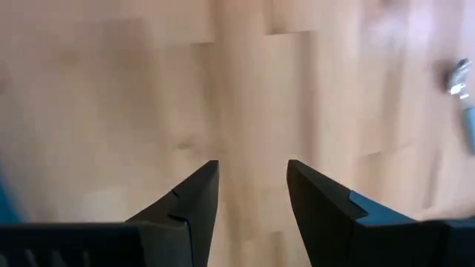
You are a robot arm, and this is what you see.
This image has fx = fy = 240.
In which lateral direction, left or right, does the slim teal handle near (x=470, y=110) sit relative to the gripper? Right, as far as I can tell.
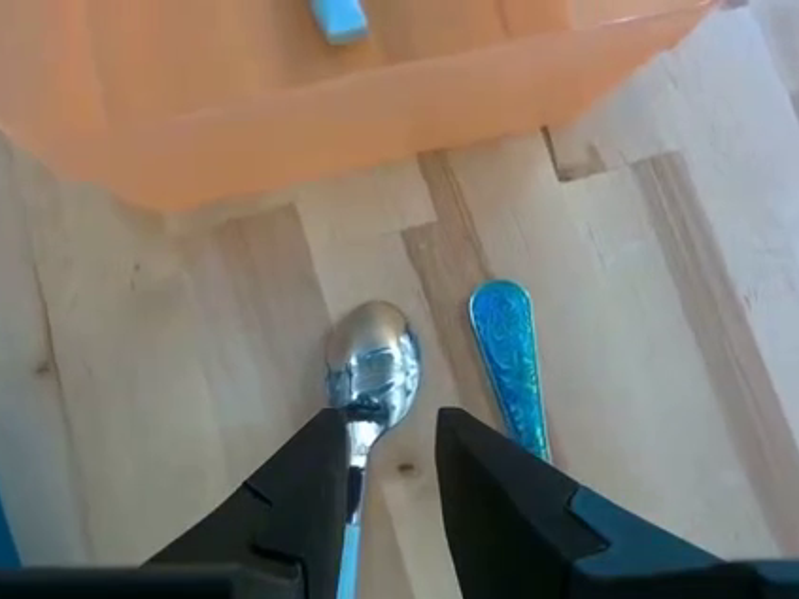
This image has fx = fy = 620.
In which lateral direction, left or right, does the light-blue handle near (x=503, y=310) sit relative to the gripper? Right, as far as I can tell.
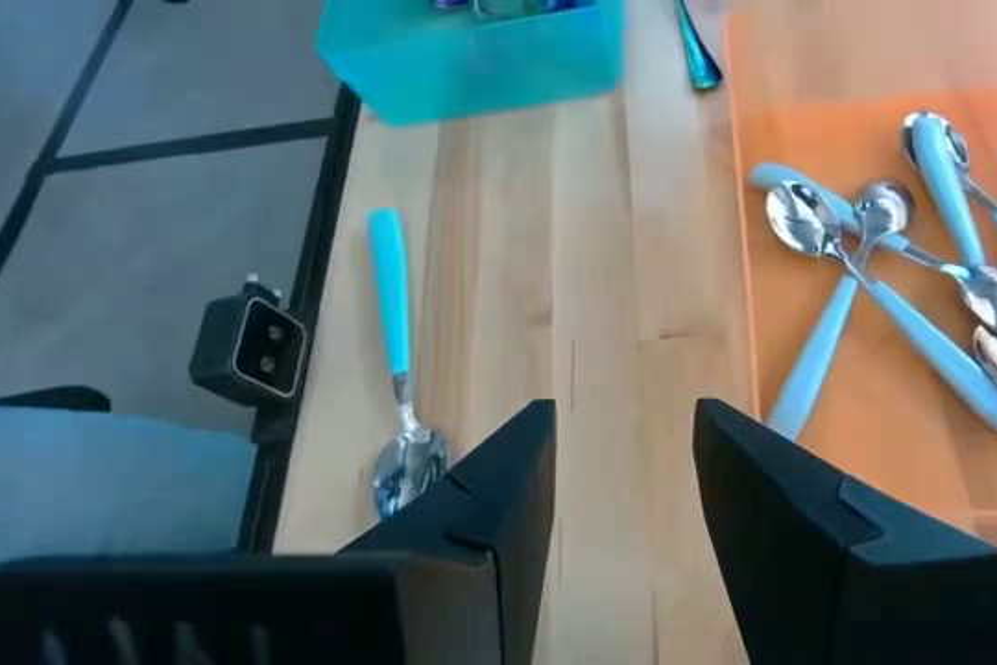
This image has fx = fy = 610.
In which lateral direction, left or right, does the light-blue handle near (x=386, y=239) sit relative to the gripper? Left, as far as I can tell.
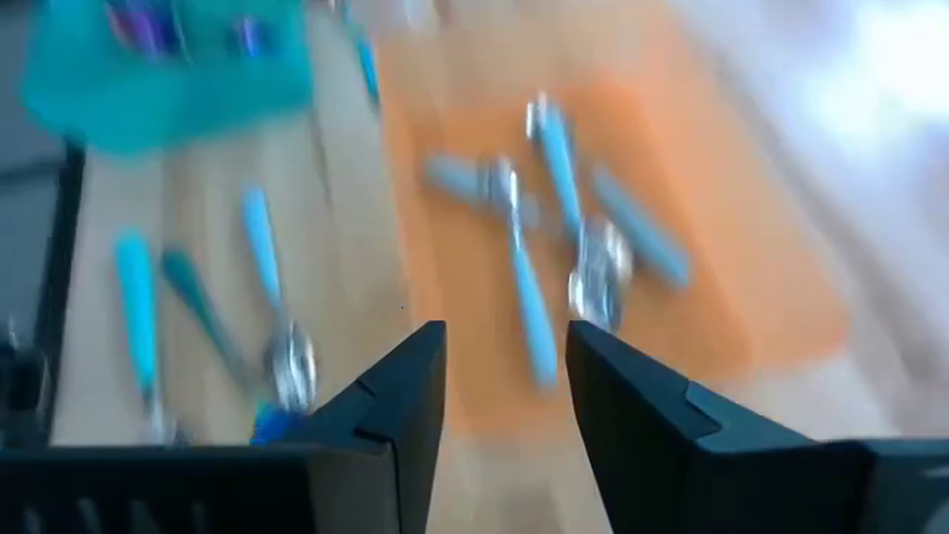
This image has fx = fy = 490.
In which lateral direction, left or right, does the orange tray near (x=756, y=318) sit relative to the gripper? Right, as far as I can tell.
